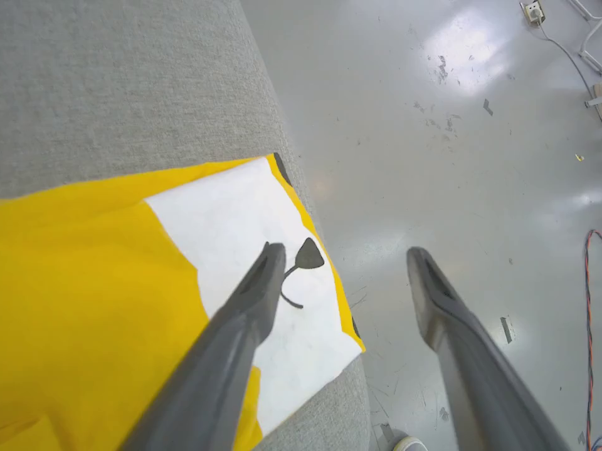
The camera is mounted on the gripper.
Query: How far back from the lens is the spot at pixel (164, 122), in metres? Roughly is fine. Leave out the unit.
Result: 0.17
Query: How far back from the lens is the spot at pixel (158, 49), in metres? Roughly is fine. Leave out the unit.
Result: 0.18
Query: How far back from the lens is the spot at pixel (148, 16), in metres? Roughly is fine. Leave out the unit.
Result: 0.18
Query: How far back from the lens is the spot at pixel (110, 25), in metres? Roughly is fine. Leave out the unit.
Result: 0.17
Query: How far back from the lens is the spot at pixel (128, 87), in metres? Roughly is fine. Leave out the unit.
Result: 0.17
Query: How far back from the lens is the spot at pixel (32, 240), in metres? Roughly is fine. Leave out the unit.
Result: 0.14
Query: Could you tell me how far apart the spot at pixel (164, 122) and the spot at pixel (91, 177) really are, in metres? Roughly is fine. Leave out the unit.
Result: 0.05
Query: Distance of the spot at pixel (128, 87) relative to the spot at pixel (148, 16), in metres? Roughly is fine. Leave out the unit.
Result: 0.05
